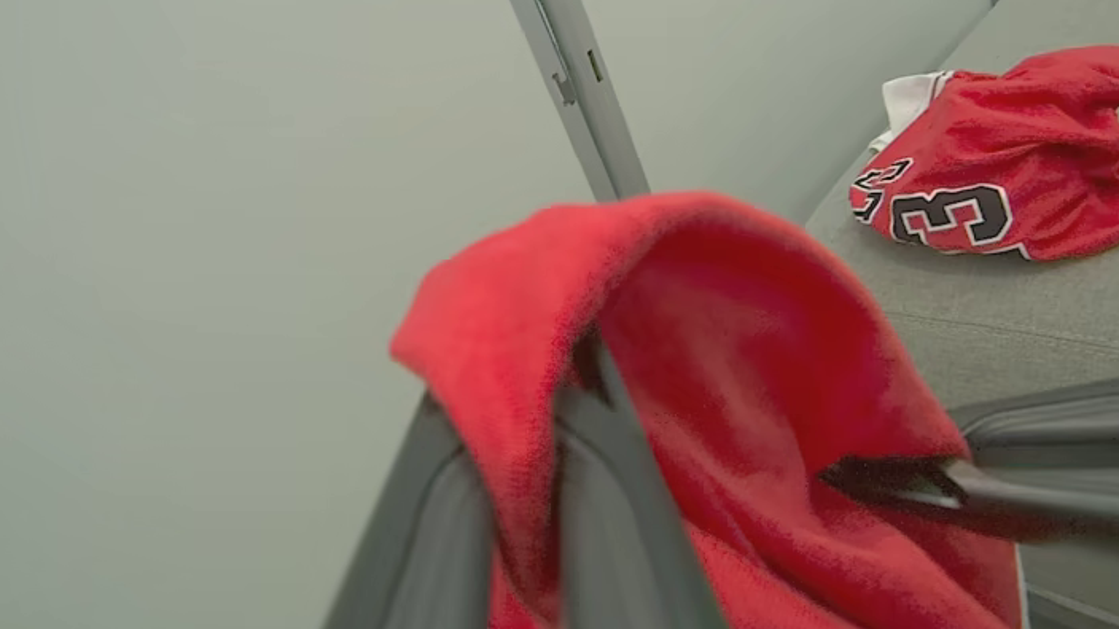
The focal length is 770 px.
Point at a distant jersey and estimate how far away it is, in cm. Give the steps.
Location: (1009, 161)
Edge pixels: (1009, 69), (1038, 261)
Apparent size = sqrt((1038 - 1009)^2 + (261 - 69)^2) = 194 px
Real size: about 13.2 cm
Distance = focal length * real size / apparent size = 770 * 13.2 / 194 = 52.4 cm
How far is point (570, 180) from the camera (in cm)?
83.4
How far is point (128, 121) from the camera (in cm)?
56.0
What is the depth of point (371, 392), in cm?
72.2
